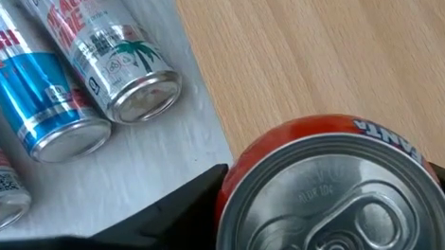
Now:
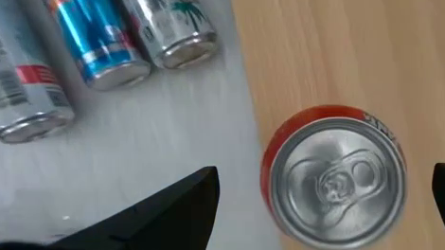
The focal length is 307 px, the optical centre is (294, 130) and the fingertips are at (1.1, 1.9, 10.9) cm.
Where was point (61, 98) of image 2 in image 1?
[8, 181]
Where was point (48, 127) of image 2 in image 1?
out of view
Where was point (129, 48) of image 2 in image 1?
[78, 107]
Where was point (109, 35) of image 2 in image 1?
[52, 96]
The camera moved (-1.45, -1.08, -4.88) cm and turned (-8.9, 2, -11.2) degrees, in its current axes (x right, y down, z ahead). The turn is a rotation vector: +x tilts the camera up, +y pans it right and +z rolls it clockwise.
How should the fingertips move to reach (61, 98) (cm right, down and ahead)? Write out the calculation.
Same point in image 1: (8, 181)
Lens distortion: small
With the camera's turn undone = (8, 181) rotated by (8.9, -2, 11.2) degrees = (-13, 75)
Disparity in x = -13 − 61 = -74 px
Pixels from centre = -13 − 294 = -307 px
Depth = (focal length × move right − pixels from centre × move ahead) / disparity = (307 × (-1.45) − (-307) × (-4.88)) / (-74) = (-445.15 − 1498.16) / (-74) = -1943.31 / (-74) = 26.3 cm
Right of the camera ≈ -20.3 cm
Down from the camera ≈ -2.7 cm
Offset = (right, down, depth) − fingertips = (-20.3, -2.7, 26.3) − (1.1, 1.9, 10.9) = (-21.4, -4.6, 15.4) cm
Would the fingertips close on that exact spot? no
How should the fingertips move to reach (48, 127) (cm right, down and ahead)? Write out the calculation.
Same point in image 1: out of view, so can't triangulate
Estimated depth ≈ 25.9 cm
Right of the camera ≈ -21.0 cm
Down from the camera ≈ -0.3 cm
Offset = (right, down, depth) − fingertips = (-21.0, -0.3, 25.9) − (1.1, 1.9, 10.9) = (-22.1, -2.2, 15.0) cm
Would the fingertips close on that exact spot? no
